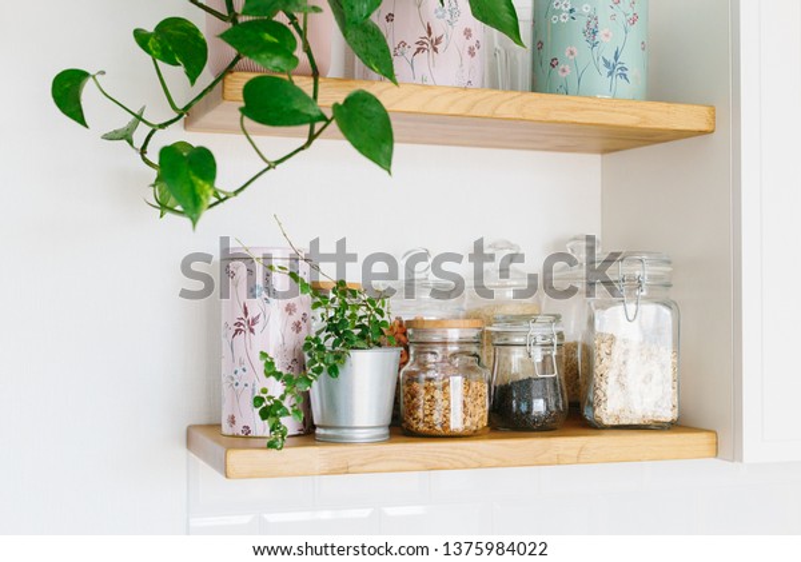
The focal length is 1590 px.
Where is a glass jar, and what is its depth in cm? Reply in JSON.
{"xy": [632, 343], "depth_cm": 173.7}
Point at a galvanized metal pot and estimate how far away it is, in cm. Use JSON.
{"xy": [357, 398], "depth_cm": 159.7}
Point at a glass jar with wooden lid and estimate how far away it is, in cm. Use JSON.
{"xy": [445, 379], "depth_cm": 163.6}
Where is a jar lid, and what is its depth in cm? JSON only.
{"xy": [445, 323], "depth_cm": 163.8}
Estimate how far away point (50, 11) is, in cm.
169.9
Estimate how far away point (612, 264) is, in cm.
176.0
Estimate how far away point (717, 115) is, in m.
1.74
